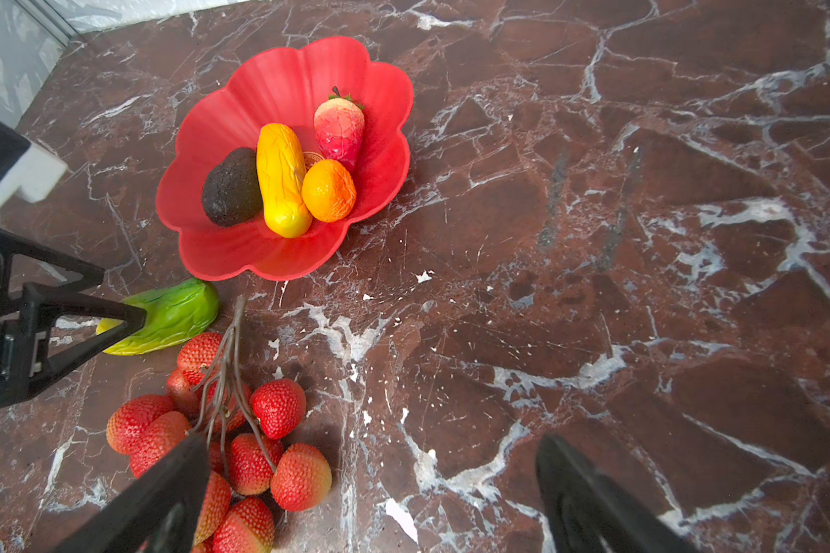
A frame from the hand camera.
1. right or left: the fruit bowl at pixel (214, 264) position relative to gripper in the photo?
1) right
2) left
2) left
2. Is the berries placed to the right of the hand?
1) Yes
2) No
2) No
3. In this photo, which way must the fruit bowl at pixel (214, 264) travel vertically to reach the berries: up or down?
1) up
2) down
2) down
